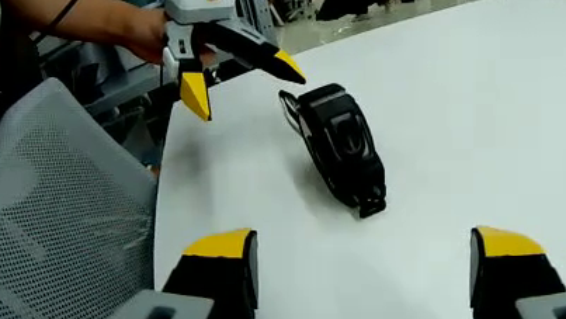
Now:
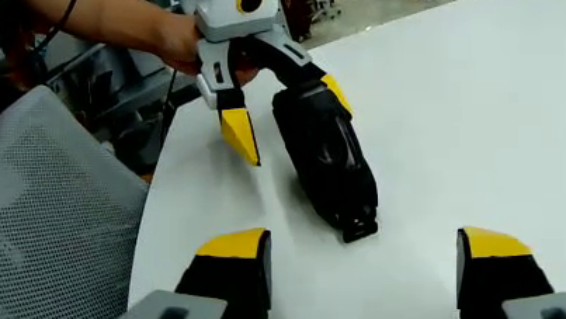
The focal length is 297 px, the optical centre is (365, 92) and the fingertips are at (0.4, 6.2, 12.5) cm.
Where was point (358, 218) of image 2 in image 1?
[371, 197]
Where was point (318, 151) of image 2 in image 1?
[344, 142]
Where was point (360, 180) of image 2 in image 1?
[373, 167]
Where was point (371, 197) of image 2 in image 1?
[380, 181]
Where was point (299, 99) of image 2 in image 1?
[323, 101]
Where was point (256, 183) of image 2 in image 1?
[266, 175]
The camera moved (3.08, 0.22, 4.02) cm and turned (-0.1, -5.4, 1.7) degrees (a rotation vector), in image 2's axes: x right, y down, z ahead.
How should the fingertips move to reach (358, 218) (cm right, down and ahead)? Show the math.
In image 1: (371, 197)
Lens distortion: small
With the camera's turn undone = (371, 197) rotated by (0.1, 5.4, -1.7) degrees = (402, 196)
Parallax in x = 402 - 358 = 44 px
Pixels from centre = 402 - 365 = 37 px
Depth = (focal length · move right - pixels from centre · move ahead) / parallax = (297 · 3.08 - 37 · 4.02) / 44 = (914.76 - 148.74) / 44 = 766.02 / 44 = 17.4 cm
Right of the camera ≈ -0.5 cm
Down from the camera ≈ 7.8 cm
From the fingertips = (right, down, depth) - fingertips = (-0.5, 7.8, 17.4) - (0.4, 6.2, 12.5) = (-0.9, 1.6, 4.9) cm
Would the fingertips close on that exact spot? no
